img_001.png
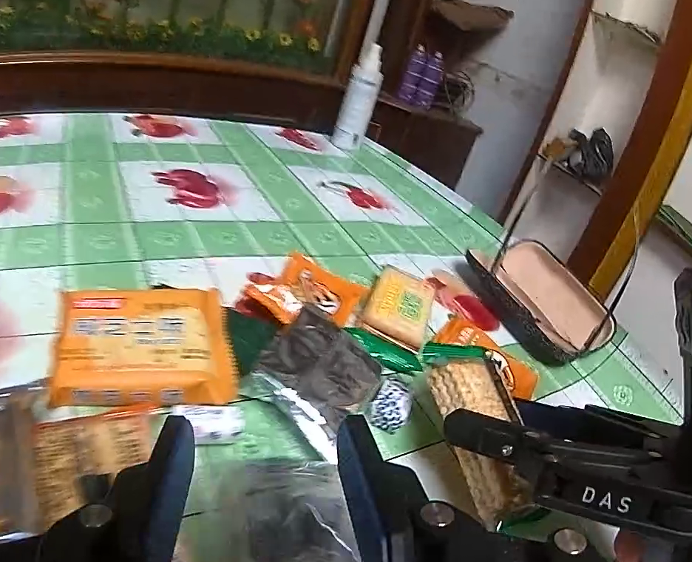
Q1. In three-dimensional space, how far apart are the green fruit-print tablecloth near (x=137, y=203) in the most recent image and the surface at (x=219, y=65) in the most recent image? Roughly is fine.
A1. 1005 mm

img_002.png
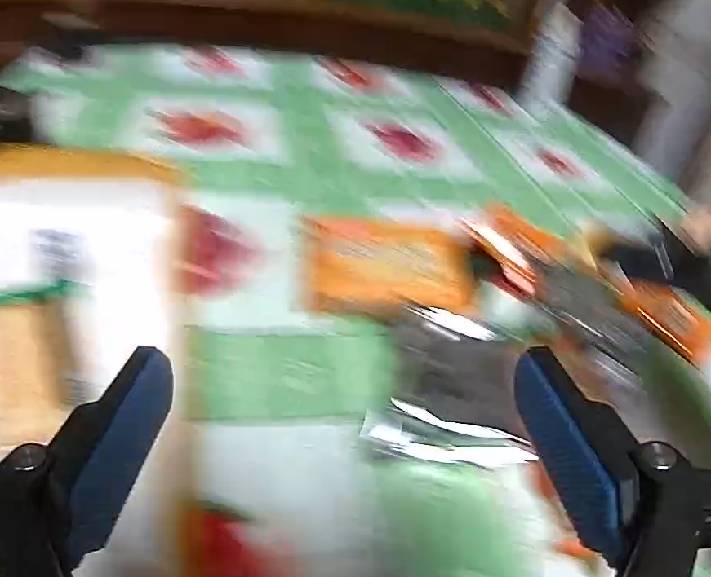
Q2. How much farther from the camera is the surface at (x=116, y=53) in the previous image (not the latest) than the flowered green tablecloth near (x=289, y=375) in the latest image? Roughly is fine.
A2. 756 mm

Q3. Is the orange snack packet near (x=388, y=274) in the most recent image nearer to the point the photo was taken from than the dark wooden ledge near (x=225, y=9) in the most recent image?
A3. yes

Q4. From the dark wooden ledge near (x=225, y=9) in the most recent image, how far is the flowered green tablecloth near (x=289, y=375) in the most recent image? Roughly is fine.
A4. 1171 mm

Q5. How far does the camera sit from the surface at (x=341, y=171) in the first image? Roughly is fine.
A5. 607 mm

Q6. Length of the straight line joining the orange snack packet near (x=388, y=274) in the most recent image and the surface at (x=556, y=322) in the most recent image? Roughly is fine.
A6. 118 mm

